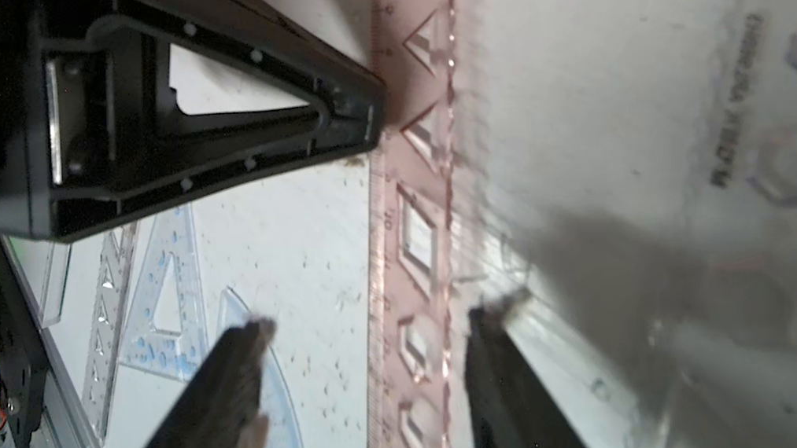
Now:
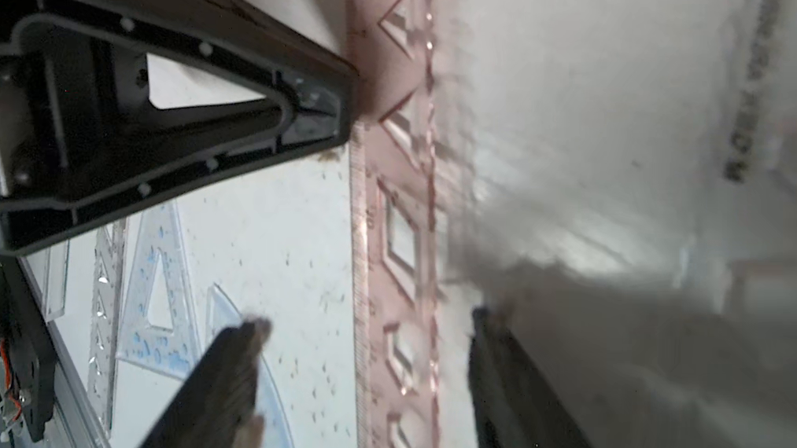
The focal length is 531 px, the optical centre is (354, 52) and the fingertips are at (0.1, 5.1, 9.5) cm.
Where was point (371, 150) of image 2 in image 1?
[391, 158]
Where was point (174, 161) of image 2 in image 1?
[215, 159]
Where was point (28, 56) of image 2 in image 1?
[95, 54]
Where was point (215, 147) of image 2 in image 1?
[254, 148]
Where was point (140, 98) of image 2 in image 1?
[171, 104]
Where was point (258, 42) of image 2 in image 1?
[302, 53]
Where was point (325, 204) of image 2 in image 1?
[344, 209]
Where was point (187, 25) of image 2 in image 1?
[241, 34]
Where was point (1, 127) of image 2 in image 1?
[63, 118]
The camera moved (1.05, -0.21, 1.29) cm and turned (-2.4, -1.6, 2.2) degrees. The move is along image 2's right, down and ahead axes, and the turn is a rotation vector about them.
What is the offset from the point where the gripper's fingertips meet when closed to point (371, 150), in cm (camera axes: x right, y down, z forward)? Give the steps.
In image 1: (391, 158)
Lens distortion: small
Without the rotation = (391, 158) rotated by (2.4, 1.6, -2.2) degrees = (409, 134)
Parallax in x = 409 − 371 = 38 px
Pixels from centre = 409 − 354 = 55 px
Depth = (focal length × move right − pixels from centre × move ahead) / parallax = (531 × 1.05 − 55 × 1.29) / 38 = (557.55 − 70.95) / 38 = 486.6 / 38 = 12.8 cm
Right of the camera ≈ 0.4 cm
Down from the camera ≈ 2.2 cm
Offset = (right, down, depth) − fingertips = (0.4, 2.2, 12.8) − (0.1, 5.1, 9.5) = (0.3, -2.9, 3.3) cm
Would closing now pinch that exact spot? no
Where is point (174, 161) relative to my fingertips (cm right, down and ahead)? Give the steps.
In image 1: (215, 159)
Lens distortion: small
Without the rotation = (215, 159) rotated by (2.4, 1.6, -2.2) degrees = (235, 140)
Parallax in x = 235 − 174 = 61 px
Pixels from centre = 235 − 354 = -119 px
Depth = (focal length × move right − pixels from centre × move ahead) / parallax = (531 × 1.05 − (-119) × 1.29) / 61 = (557.55 − (-153.51)) / 61 = 711.06 / 61 = 11.7 cm
Right of the camera ≈ -4.0 cm
Down from the camera ≈ 2.2 cm
Offset = (right, down, depth) − fingertips = (-4.0, 2.2, 11.7) − (0.1, 5.1, 9.5) = (-4.1, -2.9, 2.2) cm
Would closing now pinch that exact spot? no
